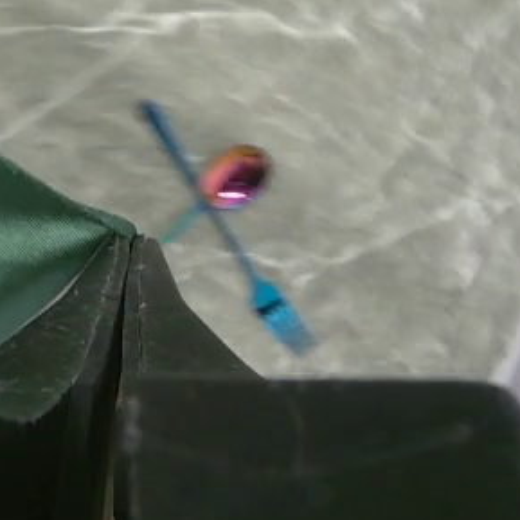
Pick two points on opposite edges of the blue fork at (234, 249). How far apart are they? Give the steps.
Real size ≈ 21.9 cm
Edges: (138, 105), (303, 353)
Apparent size = √((303 − 138)² + (353 − 105)²) = 298 px
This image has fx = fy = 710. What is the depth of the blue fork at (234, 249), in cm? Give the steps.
Distance = focal length × real size ÷ apparent size = 710 × 21.9 ÷ 298 = 52.2 cm
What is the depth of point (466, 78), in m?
0.580
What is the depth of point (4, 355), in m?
0.085
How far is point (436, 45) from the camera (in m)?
0.577
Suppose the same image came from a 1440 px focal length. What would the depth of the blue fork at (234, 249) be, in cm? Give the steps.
Distance = focal length × real size ÷ apparent size = 1440 × 21.9 ÷ 298 = 105.8 cm
